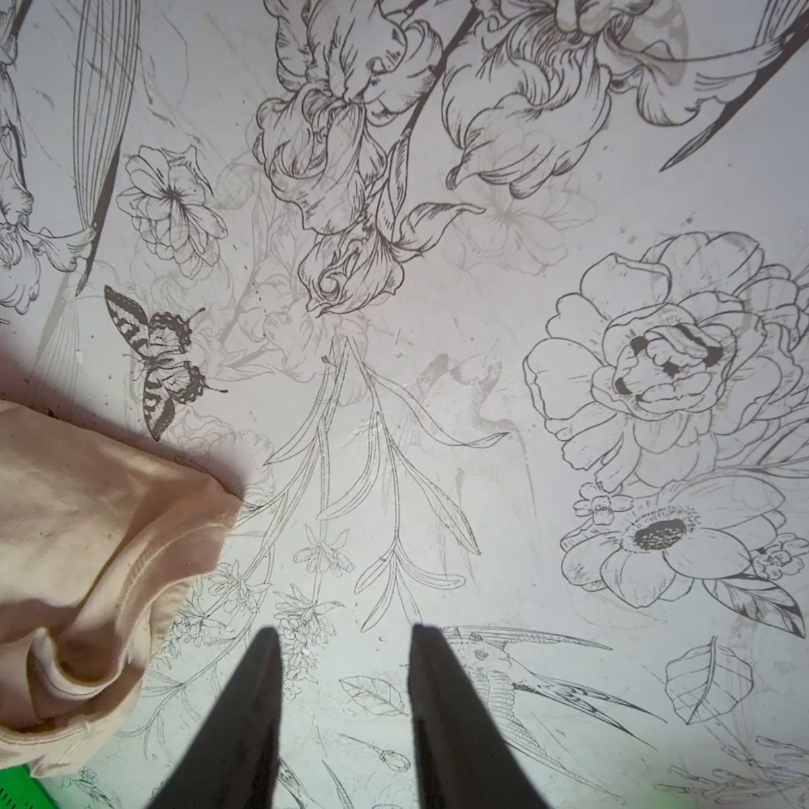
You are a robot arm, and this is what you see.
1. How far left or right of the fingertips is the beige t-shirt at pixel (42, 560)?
Left by 18.4 centimetres.
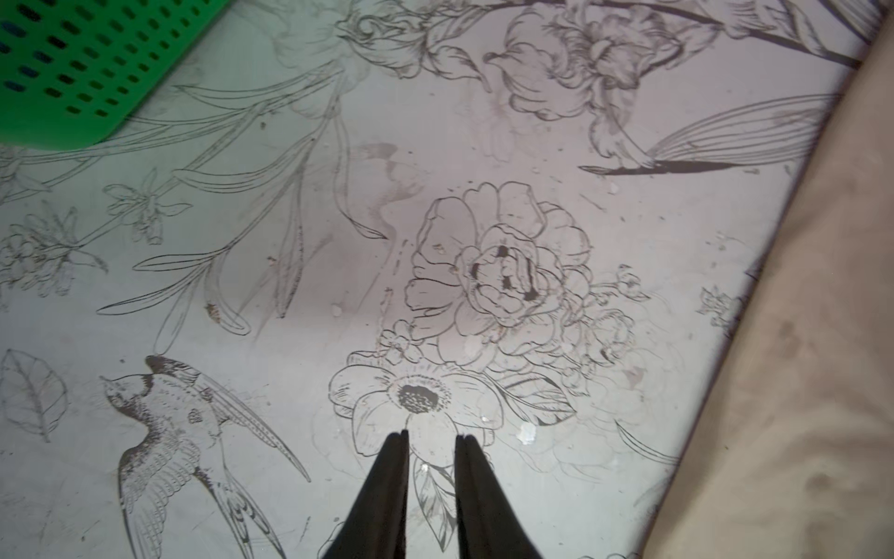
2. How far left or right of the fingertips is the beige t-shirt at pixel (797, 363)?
Right by 21.4 centimetres.
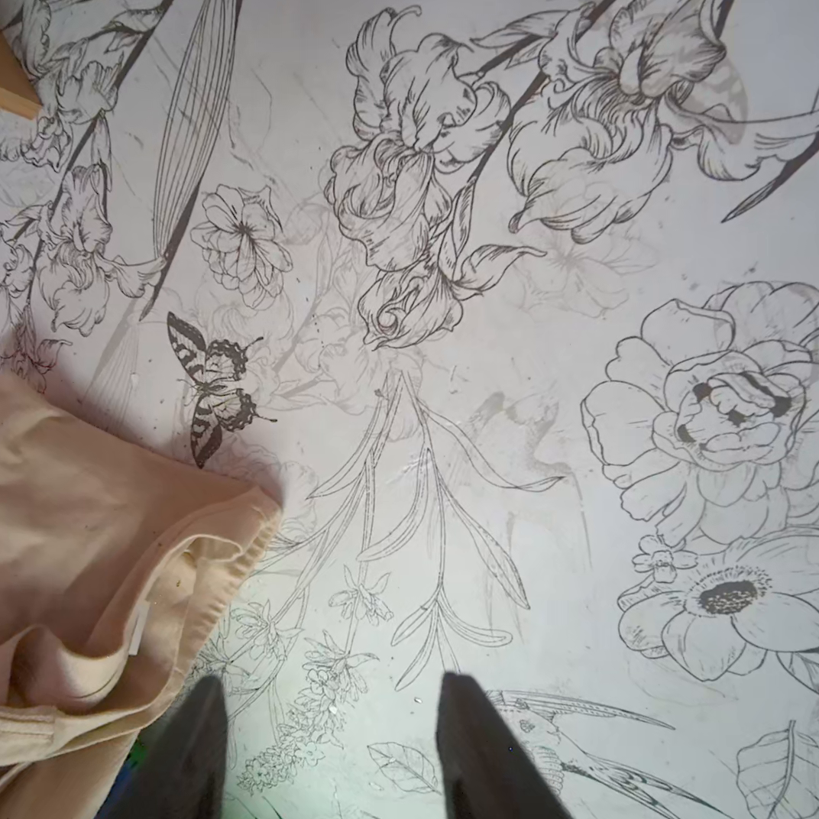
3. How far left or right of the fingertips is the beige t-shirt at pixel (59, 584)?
Left by 16.5 centimetres.
